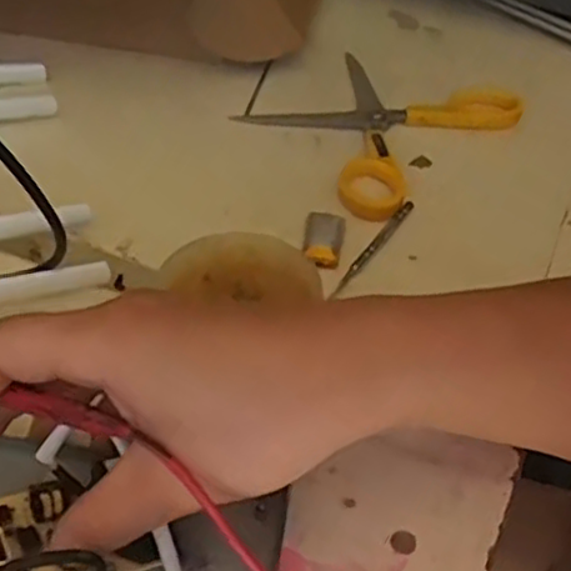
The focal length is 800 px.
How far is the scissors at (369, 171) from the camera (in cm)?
53.5
